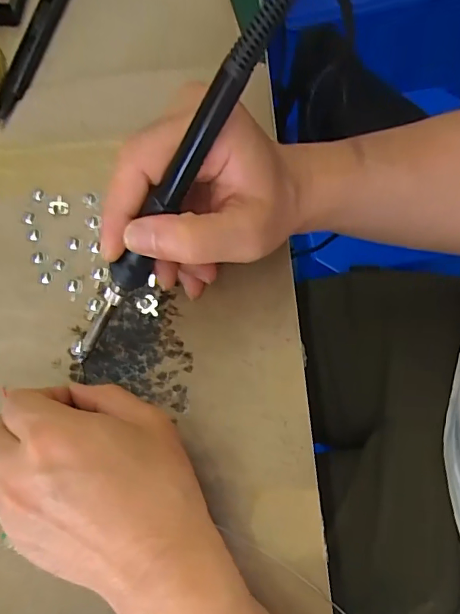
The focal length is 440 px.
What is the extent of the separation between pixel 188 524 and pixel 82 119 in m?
0.309

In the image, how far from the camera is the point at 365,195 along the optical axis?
30.2 centimetres

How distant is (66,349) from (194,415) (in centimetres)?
9.7

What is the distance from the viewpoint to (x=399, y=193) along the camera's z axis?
0.312 m

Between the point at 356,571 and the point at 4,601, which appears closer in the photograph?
the point at 4,601

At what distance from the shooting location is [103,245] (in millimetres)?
245

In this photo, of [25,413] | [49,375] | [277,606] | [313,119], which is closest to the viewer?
[25,413]

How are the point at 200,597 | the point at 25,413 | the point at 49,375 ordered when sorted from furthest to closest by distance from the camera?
the point at 49,375 > the point at 25,413 > the point at 200,597

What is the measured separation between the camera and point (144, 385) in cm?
28.4

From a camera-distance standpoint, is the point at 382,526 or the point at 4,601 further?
the point at 382,526

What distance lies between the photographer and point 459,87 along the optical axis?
141.1 cm

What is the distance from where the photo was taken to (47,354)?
0.971ft

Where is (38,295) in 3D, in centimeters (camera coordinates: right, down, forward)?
(-13.0, -0.2, 31.6)

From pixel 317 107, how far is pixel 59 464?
64.1 centimetres

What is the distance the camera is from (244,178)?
9.68 inches

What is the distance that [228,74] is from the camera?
8.42 inches

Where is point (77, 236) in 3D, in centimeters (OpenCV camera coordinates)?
(-10.7, -4.2, 33.4)

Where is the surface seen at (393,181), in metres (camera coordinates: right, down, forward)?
(0.101, -0.070, 0.304)

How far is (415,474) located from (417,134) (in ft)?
0.930

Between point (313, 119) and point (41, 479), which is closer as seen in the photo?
point (41, 479)

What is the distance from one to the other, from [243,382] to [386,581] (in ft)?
0.819

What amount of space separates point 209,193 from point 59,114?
0.594 feet

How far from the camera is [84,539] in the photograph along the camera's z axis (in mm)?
179
